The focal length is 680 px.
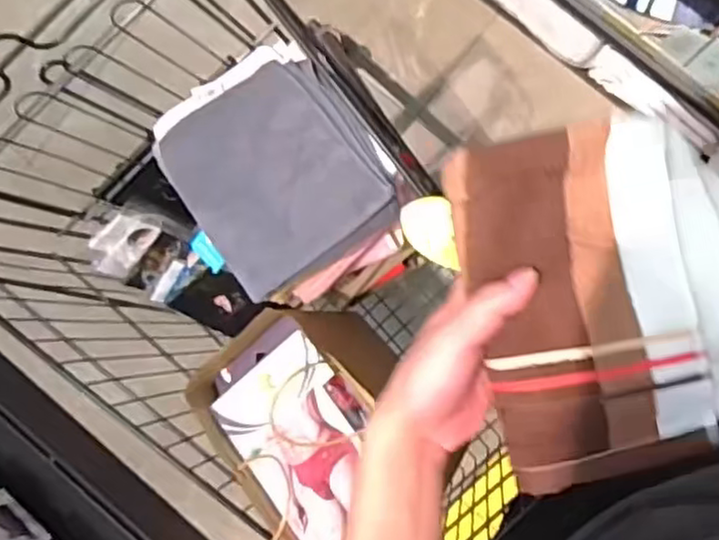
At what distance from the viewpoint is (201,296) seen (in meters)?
0.919

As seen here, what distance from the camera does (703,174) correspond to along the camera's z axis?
41.9 centimetres

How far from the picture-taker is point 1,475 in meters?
1.409

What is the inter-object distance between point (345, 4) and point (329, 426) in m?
0.969

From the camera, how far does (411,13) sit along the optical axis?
1.316 metres

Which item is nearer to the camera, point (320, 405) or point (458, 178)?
point (458, 178)

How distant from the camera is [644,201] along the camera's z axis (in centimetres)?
41.9

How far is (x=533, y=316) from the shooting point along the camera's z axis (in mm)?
409

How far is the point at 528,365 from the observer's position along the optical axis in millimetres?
413

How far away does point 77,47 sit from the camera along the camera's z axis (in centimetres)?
63.2

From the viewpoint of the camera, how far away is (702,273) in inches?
16.07

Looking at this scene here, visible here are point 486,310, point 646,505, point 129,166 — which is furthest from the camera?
point 129,166

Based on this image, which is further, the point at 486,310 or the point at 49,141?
the point at 49,141

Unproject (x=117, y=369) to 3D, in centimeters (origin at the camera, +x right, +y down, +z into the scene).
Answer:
(-25.8, 10.5, 79.5)

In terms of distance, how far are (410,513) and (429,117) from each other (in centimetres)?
102.8

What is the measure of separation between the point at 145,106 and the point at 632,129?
51.9cm

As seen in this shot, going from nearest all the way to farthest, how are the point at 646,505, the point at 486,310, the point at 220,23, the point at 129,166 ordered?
1. the point at 486,310
2. the point at 646,505
3. the point at 220,23
4. the point at 129,166

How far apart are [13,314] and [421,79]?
871 mm

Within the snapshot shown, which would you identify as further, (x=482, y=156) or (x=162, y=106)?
(x=162, y=106)

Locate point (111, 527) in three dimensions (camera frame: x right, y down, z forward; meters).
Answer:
(-0.481, 0.504, 1.474)

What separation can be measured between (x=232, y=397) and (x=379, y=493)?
1.243 feet

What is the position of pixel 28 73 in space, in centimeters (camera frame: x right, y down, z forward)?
(-29.1, -17.7, 63.6)

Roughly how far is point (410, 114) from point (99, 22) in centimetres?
80.0
